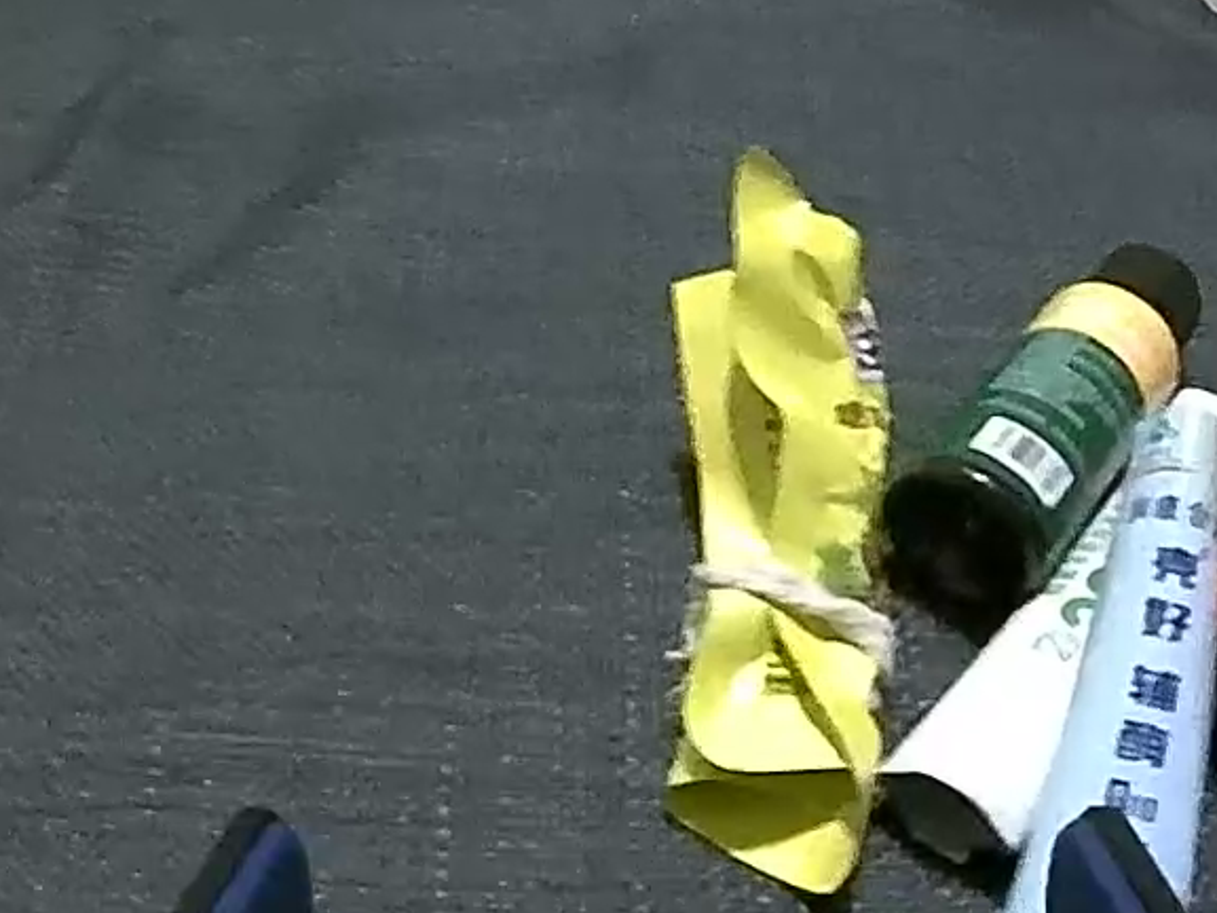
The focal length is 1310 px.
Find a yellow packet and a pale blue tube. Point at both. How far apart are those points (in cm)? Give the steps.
Yellow packet: pixel (782, 516), depth ≈ 15.3 cm
Pale blue tube: pixel (1110, 770), depth ≈ 13.1 cm
Difference across the image ≈ 4.3 cm
Depth difference = 15.3 - 13.1 = 2.2 cm
Distance = √(difference across the image² + depth difference²) = √(4.3² + 2.2²) = 4.8 cm
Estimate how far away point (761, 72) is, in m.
0.263
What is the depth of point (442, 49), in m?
0.270
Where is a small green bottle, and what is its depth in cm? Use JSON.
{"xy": [1036, 442], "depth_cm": 15.9}
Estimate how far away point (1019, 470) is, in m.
0.156
